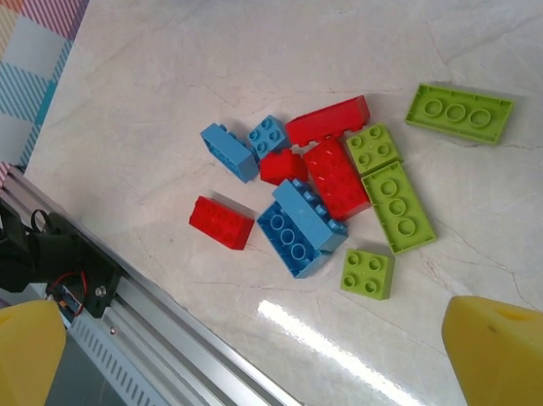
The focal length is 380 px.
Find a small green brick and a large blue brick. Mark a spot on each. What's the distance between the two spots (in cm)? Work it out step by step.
Small green brick: at (368, 272), depth ≈ 27.8 cm
Large blue brick: at (326, 233), depth ≈ 29.0 cm
Gap across the image ≈ 3.9 cm
Depth gap = 29.0 - 27.8 = 1.2 cm
Total distance = √(gap across the image² + depth gap²) = √(3.9² + 1.2²) = 4.1 cm
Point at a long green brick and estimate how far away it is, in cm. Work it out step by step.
Position in the image: (476, 117)
Opposite edges: (412, 104), (505, 122)
Size in pixels = √((505 - 412)² + (122 - 104)²) = 95 px
True size ≈ 6.4 cm
Depth = focal length × true size / size in pixels = 380 × 6.4 / 95 = 25.6 cm
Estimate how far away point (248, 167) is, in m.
0.362
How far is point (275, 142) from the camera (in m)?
0.351
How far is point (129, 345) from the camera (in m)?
0.433
